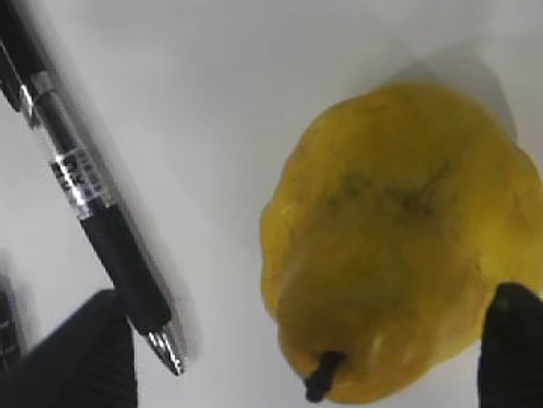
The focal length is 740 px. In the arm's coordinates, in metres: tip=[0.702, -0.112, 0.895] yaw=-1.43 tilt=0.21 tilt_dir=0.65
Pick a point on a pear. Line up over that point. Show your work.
Pear: at (404, 233)
Where the gripper would land: (312, 251)
Gap right in the picture ≈ 0.018 m
Gap up in the picture ≈ 0.003 m
Picture right, in the arm's axes = (cos(yaw), sin(yaw)) = (cos(-1.43), sin(-1.43)) = (0.140, -0.990)
Picture up, in the arm's axes = (-sin(yaw), cos(yaw)) = (0.990, 0.140)
Move = gap right × picture right + gap up × picture up = 0.018 × (0.140, -0.990) + 0.003 × (0.990, 0.140) = (0.005, -0.017) m
New position = tip + move = (0.702, -0.112) + (0.005, -0.017) = (0.707, -0.129) m
Length of the move = √(0.005² + (-0.017)²) = 0.018 m
Lined up before the move (within 0.02 m)? 0.018 < 0.02, so yes
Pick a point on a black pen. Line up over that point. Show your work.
Black pen: at (50, 144)
Where the gripper would land: (312, 251)
Gap right in the picture ≈ -0.081 m
Gap up in the picture ≈ 0.005 m
Picture right, in the arm's axes = (cos(yaw), sin(yaw)) = (cos(-1.43), sin(-1.43)) = (0.140, -0.990)
Picture up, in the arm's axes = (-sin(yaw), cos(yaw)) = (0.990, 0.140)
Move = gap right × picture right + gap up × picture up = -0.081 × (0.140, -0.990) + 0.005 × (0.990, 0.140) = (-0.006, 0.081) m
New position = tip + move = (0.702, -0.112) + (-0.006, 0.081) = (0.696, -0.031) m
Length of the move = √((-0.006)² + 0.081²) = 0.081 m
Lined up before the move (within 0.02 m)? 0.081 ≥ 0.02, so no
